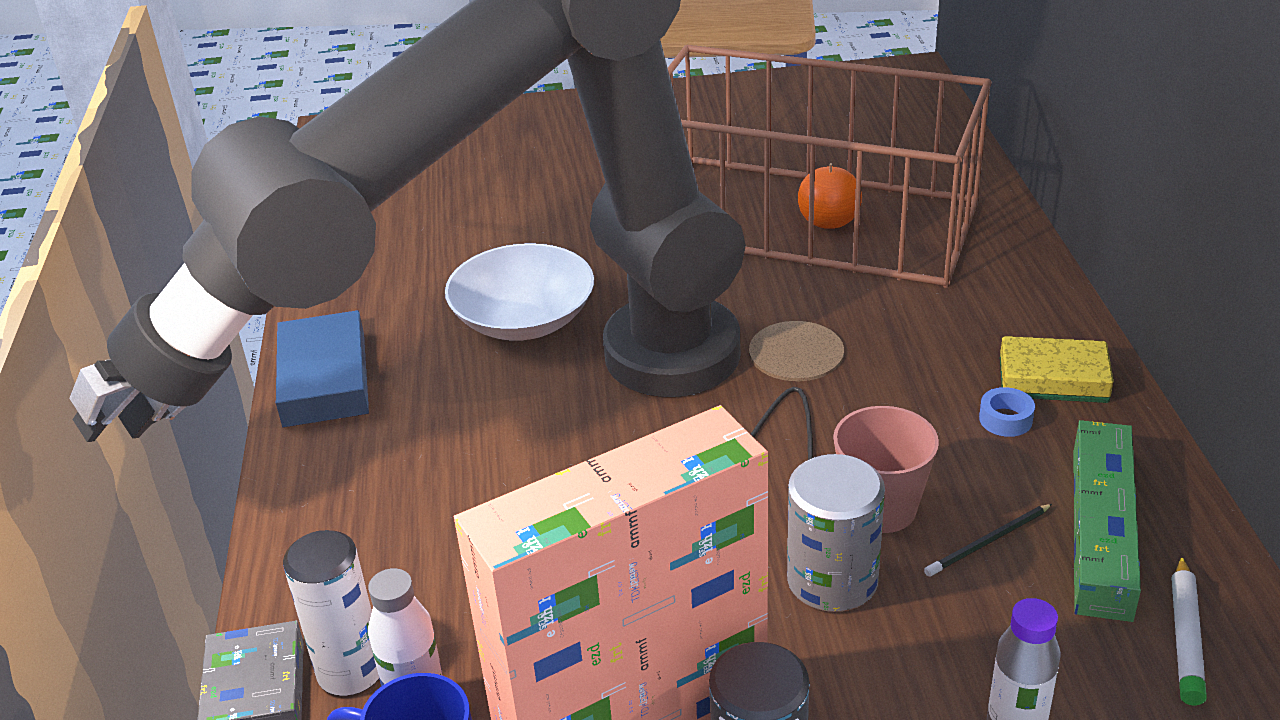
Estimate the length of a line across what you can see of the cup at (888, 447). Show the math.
Actual size ≈ 9.2 cm
Endpoints: (866, 408), (919, 500)
Apparent size = sqrt((919 - 866)^2 + (500 - 408)^2) = 106 px
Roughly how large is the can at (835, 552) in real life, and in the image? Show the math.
Actual size ≈ 12.6 cm
Endpoints: (834, 611), (837, 454)
Apparent size = sqrt((837 - 834)^2 + (611 - 454)^2) = 157 px
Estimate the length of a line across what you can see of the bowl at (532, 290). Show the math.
Actual size ≈ 15.1 cm
Endpoints: (446, 298), (592, 285)
Apparent size = sqrt((592 - 446)^2 + (298 - 285)^2) = 147 px
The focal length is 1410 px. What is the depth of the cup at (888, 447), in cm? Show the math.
Distance from the camera = focal length * actual size / apparent size = 1410 * 9.2 / 106 = 122.4 cm
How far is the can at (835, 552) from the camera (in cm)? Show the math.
Distance from the camera = focal length * actual size / apparent size = 1410 * 12.6 / 157 = 113.2 cm
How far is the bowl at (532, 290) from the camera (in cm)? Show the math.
Distance from the camera = focal length * actual size / apparent size = 1410 * 15.1 / 147 = 144.8 cm
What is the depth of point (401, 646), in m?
1.00
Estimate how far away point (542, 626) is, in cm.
87.0
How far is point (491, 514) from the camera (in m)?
0.86
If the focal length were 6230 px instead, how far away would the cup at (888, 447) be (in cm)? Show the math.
Distance from the camera = focal length * actual size / apparent size = 6230 * 9.2 / 106 = 540.7 cm
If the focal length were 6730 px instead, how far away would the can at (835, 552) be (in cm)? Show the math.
Distance from the camera = focal length * actual size / apparent size = 6730 * 12.6 / 157 = 540.1 cm
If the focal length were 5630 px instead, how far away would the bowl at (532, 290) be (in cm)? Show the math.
Distance from the camera = focal length * actual size / apparent size = 5630 * 15.1 / 147 = 578.3 cm
